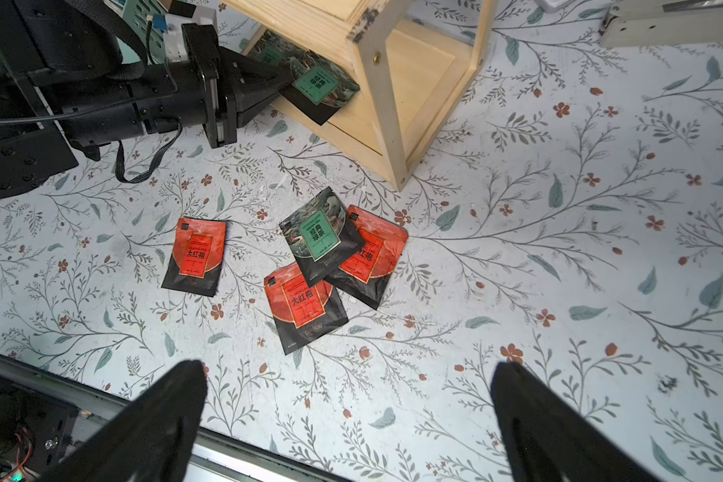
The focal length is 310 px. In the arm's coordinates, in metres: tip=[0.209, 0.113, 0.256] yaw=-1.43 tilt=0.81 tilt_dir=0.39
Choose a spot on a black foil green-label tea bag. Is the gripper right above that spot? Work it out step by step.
Black foil green-label tea bag: at (323, 238)
Going straight down, the gripper lands at: (411, 331)
Gap right in the image ≈ -0.098 m
Gap up in the image ≈ 0.094 m
Image right, in the arm's axes = (cos(yaw), sin(yaw)) = (cos(-1.43), sin(-1.43)) = (0.140, -0.990)
Image up, in the arm's axes = (-sin(yaw), cos(yaw)) = (0.990, 0.140)
Move = gap right · image right + gap up · image up = -0.098 · (0.140, -0.990) + 0.094 · (0.990, 0.140) = (0.079, 0.110) m
Target = tip + move = (0.209, 0.113) + (0.079, 0.110) = (0.288, 0.223) m
Distance to move = √(0.079² + 0.110²) = 0.135 m
Lined up (within 0.02 m)? 0.135 ≥ 0.02, so no
